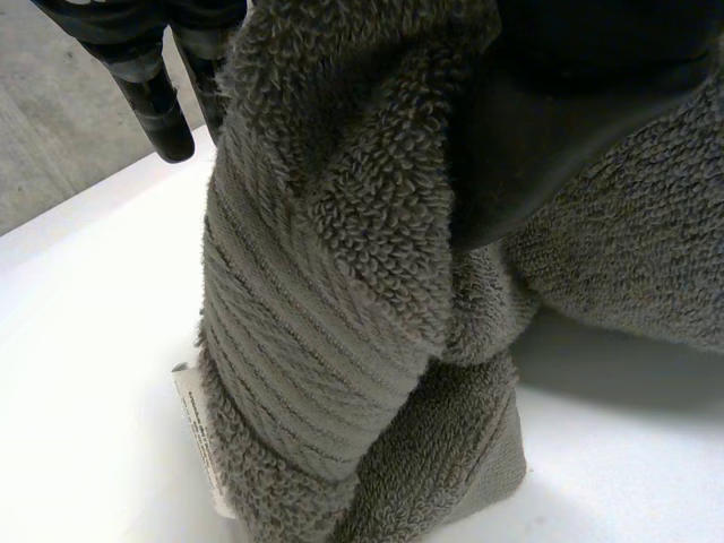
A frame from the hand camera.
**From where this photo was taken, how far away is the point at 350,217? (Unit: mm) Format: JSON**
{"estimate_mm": 78}

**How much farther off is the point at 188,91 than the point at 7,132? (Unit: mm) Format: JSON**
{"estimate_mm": 153}

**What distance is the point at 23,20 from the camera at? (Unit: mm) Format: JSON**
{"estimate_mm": 535}

